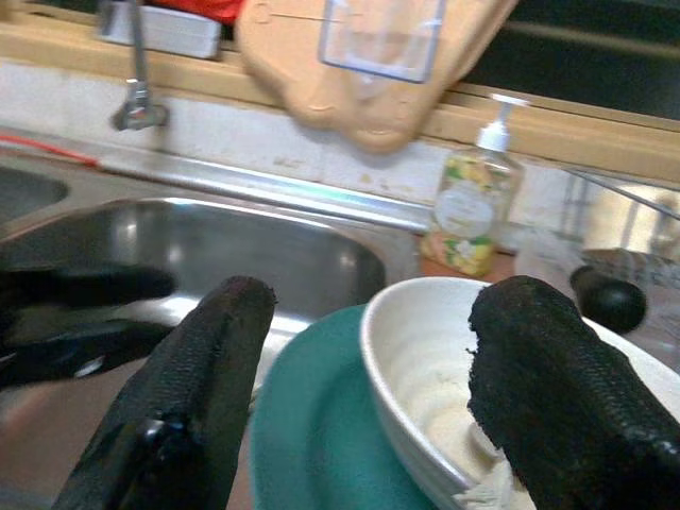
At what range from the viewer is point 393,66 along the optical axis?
1.579ft

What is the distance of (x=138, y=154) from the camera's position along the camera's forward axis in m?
0.604

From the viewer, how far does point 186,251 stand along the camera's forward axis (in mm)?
537

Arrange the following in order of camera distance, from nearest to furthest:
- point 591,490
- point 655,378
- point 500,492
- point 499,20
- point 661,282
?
point 591,490 < point 500,492 < point 655,378 < point 661,282 < point 499,20

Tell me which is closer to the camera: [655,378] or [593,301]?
[655,378]

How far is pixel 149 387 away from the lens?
62mm

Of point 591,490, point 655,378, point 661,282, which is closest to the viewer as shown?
point 591,490

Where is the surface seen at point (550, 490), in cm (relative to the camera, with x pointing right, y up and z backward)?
(3.4, -3.9, -6.9)

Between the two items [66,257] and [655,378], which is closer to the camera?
[655,378]

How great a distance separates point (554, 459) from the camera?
0.069 meters

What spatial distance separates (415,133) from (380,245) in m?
0.165

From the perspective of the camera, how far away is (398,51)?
48.3cm

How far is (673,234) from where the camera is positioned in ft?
1.348

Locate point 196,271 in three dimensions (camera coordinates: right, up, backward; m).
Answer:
(-0.182, -0.025, -0.546)

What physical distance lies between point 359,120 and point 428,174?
11.7 centimetres

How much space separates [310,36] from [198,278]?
0.332 meters

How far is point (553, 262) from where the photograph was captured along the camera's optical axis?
0.472 m

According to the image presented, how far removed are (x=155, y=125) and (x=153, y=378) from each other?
61.3 cm

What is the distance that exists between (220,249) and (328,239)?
139 mm

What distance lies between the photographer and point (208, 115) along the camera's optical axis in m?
0.586

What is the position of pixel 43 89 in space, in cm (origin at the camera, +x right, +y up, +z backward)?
(-42.3, 23.2, -61.1)

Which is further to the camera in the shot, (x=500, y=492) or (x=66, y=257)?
(x=66, y=257)

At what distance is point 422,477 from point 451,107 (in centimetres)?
48.8
